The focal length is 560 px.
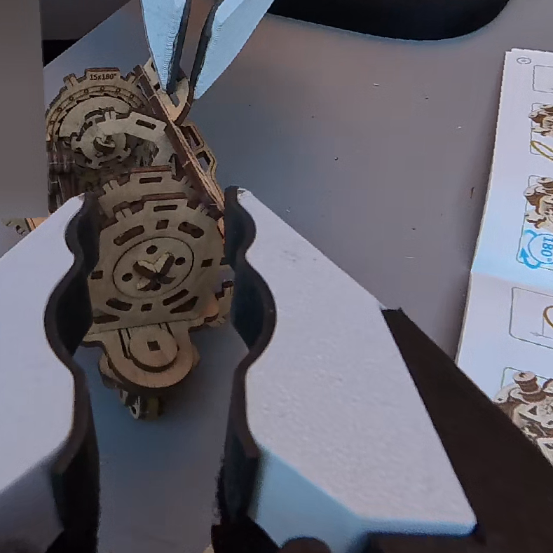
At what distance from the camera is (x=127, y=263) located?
0.147 m

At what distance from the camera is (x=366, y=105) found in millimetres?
288

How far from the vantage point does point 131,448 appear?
180mm

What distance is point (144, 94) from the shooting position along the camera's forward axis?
18.3cm

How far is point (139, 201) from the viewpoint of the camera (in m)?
0.143

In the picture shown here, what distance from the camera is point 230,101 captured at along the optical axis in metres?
0.291

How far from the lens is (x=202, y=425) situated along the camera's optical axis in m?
0.187

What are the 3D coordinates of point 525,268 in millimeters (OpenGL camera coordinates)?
(85, 4, -225)

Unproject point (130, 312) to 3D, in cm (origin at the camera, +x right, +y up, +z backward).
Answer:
(-4.4, -1.0, -15.8)

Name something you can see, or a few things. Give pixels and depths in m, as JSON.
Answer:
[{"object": "model", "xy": [151, 272], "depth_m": 0.152}]

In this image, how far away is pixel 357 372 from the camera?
87mm
